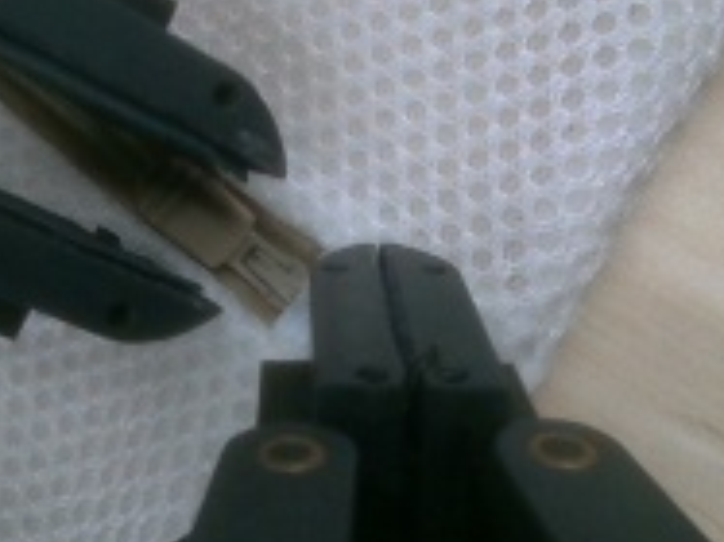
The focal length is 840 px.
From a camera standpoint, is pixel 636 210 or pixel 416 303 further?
pixel 636 210

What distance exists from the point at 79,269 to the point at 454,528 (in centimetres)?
5.1

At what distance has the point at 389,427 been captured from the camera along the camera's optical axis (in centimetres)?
7.2

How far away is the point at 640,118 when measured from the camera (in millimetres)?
109

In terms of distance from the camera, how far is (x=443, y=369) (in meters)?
0.07

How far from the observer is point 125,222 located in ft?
0.39

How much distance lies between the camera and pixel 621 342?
112mm

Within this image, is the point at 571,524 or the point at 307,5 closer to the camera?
the point at 571,524

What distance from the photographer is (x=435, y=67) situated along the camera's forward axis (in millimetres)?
114

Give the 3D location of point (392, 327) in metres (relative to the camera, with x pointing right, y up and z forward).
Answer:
(0.003, -0.005, 0.081)

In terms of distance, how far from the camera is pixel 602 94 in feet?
0.36

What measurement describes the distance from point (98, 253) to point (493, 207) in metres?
0.05

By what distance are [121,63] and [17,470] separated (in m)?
0.06

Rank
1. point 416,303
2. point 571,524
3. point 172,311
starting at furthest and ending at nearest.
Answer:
point 172,311 → point 416,303 → point 571,524

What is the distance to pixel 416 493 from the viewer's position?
0.235 feet

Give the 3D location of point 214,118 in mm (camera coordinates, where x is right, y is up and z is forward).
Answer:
(-17, 18, 96)

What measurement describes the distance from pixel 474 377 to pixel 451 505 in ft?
0.04

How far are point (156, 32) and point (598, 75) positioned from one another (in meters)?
0.06

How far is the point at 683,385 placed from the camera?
0.361 ft

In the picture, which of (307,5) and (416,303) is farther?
(307,5)

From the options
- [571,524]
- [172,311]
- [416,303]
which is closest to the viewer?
[571,524]

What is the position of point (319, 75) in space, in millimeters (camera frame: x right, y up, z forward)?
(-6, 27, 117)

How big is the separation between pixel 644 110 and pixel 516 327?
3.4 cm
